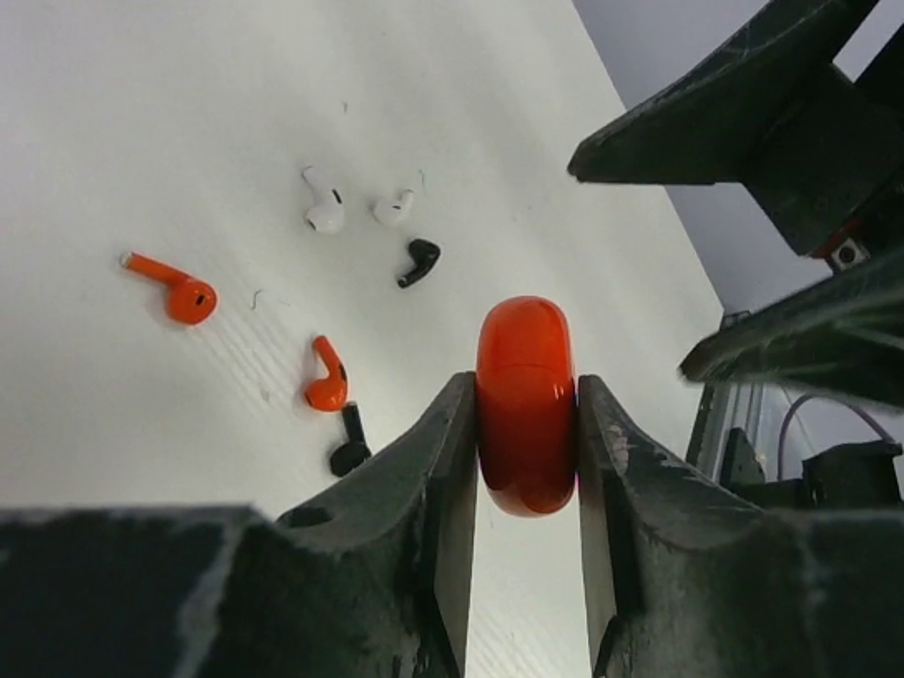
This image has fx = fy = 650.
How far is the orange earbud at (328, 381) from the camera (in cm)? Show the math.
Real size ≈ 2.5 cm
Opposite edges: (323, 411), (334, 351)
Size in pixels = sqrt((334 - 323)^2 + (411 - 351)^2) = 61 px
Depth = focal length * real size / size in pixels = 650 * 2.5 / 61 = 26.6 cm
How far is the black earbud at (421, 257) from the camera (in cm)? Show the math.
Real size ≈ 2.3 cm
Opposite edges: (414, 283), (426, 241)
Size in pixels = sqrt((426 - 414)^2 + (283 - 241)^2) = 44 px
Depth = focal length * real size / size in pixels = 650 * 2.3 / 44 = 34.0 cm
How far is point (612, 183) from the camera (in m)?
0.20
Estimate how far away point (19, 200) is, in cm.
19.8
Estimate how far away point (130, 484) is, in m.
0.20
